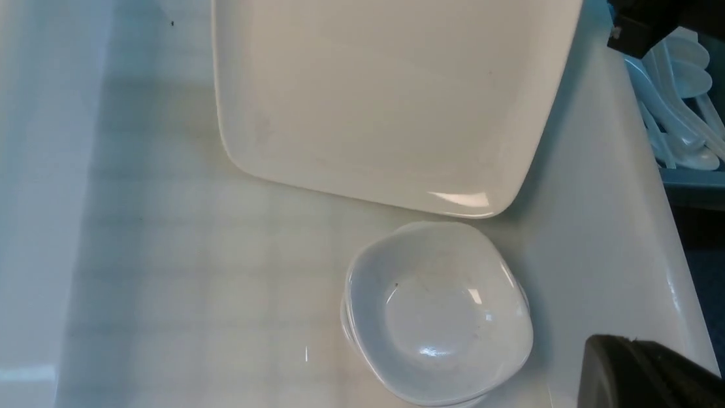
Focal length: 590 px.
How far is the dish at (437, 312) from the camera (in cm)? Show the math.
Actual size ≈ 13.3 cm
Opposite edges: (384, 238), (488, 391)
Apparent size = √((488 - 384)² + (391 - 238)²) = 185 px
Distance from the camera = focal length × actual size / apparent size = 590 × 13.3 / 185 = 42.4 cm
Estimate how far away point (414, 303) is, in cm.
44.3
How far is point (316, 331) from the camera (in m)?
0.425
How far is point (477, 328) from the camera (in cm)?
44.2
